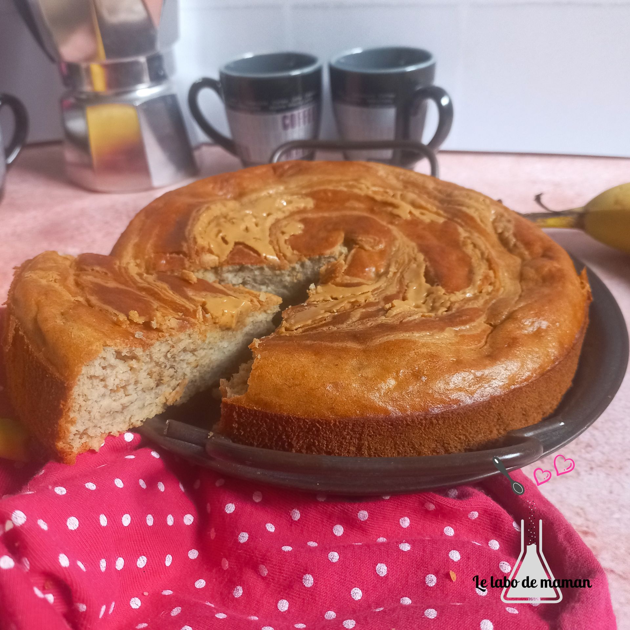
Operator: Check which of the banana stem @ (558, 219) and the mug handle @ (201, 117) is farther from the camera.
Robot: The mug handle is further.
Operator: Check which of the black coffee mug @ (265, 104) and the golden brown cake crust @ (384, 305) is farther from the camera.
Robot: The black coffee mug is further.
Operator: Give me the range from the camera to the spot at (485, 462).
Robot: That's 32cm.
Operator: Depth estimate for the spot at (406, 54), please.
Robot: It's 56cm away.
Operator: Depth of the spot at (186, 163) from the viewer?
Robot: Estimated at 58cm.
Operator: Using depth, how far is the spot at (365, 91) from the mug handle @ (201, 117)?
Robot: Straight line: 12cm.
